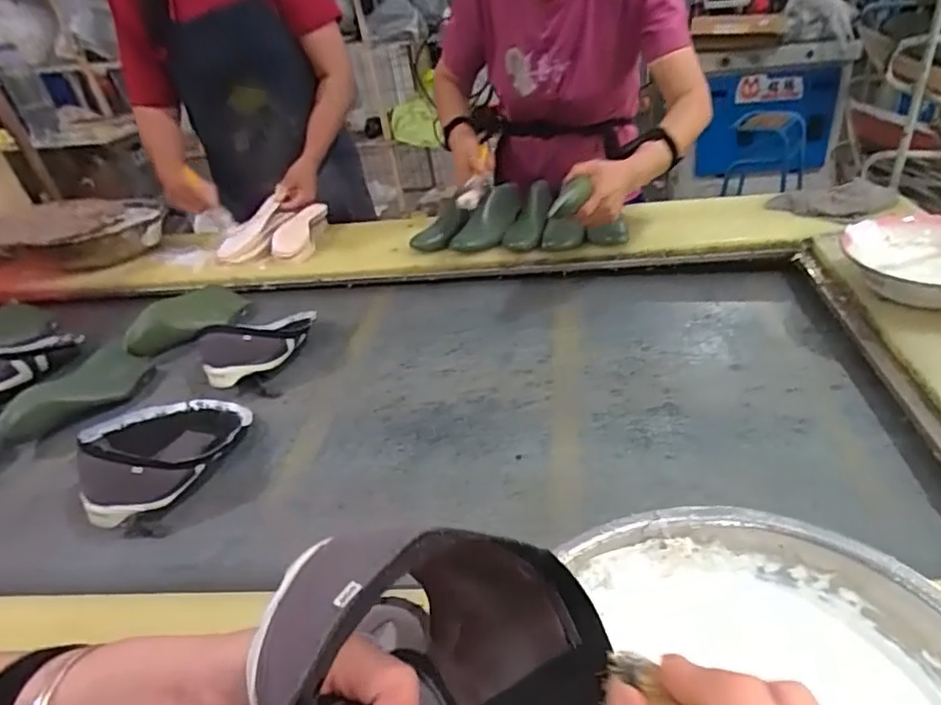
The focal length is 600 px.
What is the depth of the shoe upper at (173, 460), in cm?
76.9
